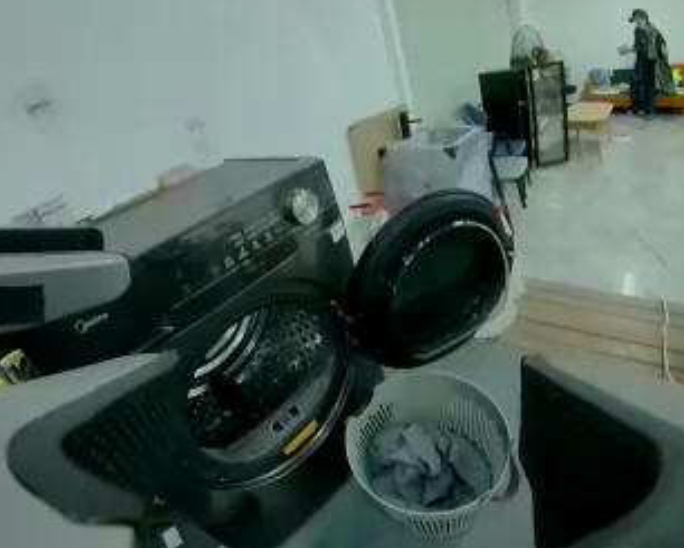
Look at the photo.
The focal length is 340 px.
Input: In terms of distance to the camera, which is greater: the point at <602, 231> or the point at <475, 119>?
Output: The point at <475, 119>.
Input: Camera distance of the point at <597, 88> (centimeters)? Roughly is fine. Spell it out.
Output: Three hundred eighty-four centimetres.
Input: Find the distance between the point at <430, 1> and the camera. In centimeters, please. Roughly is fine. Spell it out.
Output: Two hundred twenty-nine centimetres.
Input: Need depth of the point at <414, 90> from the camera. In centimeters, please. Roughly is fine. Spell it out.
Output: Two hundred thirty-three centimetres.
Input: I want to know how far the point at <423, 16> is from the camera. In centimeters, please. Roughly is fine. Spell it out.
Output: Two hundred twenty-five centimetres.
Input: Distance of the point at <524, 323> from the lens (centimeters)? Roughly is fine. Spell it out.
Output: One hundred thirty-four centimetres.
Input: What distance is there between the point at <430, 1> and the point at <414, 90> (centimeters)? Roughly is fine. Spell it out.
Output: Ninety-eight centimetres.
